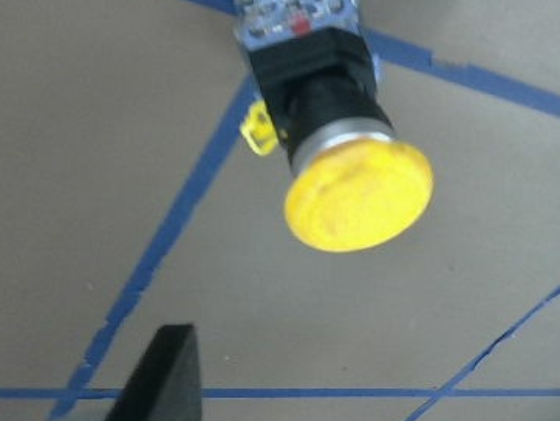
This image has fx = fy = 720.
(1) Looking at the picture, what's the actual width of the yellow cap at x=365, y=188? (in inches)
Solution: Roughly 1.4 in.
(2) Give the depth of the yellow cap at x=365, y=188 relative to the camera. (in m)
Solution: Roughly 0.170 m.
